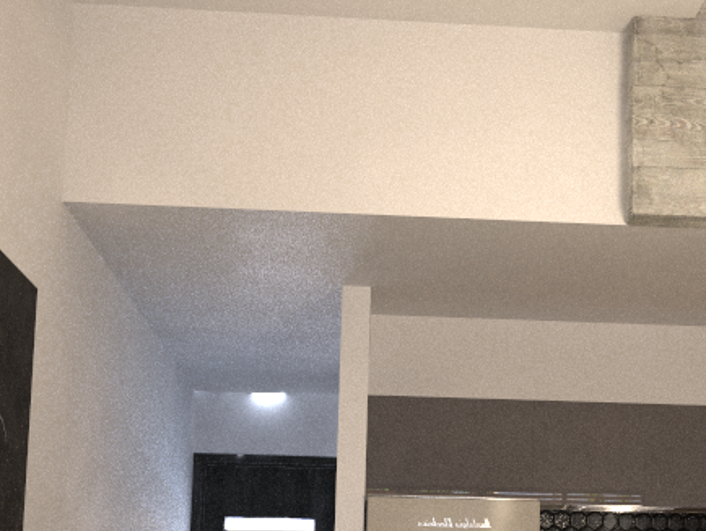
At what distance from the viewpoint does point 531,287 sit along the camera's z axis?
695 centimetres

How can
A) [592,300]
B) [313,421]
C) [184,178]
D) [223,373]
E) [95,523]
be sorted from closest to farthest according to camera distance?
[184,178]
[95,523]
[592,300]
[223,373]
[313,421]

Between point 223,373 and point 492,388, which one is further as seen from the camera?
point 223,373

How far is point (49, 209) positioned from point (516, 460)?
2.72 m

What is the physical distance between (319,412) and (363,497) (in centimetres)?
353

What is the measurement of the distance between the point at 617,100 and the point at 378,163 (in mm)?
1025

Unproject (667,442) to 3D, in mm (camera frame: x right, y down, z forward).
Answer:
(1592, 887, 7155)

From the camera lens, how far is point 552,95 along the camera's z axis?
19.6 ft

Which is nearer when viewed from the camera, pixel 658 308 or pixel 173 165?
pixel 173 165

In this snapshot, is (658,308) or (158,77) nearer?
(158,77)

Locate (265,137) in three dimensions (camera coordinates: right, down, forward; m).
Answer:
(-0.34, -0.50, 5.94)

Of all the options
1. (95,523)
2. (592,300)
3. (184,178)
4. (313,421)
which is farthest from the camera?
(313,421)

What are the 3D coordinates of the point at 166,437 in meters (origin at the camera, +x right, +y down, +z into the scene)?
(-1.14, 1.06, 8.92)

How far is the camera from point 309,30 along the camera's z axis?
605 cm

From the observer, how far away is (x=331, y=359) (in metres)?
8.99

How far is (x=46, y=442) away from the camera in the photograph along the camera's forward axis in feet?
18.4

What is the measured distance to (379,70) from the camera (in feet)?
19.7

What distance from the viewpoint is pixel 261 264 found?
265 inches

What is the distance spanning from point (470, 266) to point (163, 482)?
307 centimetres

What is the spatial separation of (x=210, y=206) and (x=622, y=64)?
5.86 feet

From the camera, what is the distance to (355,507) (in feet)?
22.3

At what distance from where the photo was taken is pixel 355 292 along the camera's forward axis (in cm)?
706

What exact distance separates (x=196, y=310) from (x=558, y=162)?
2562mm
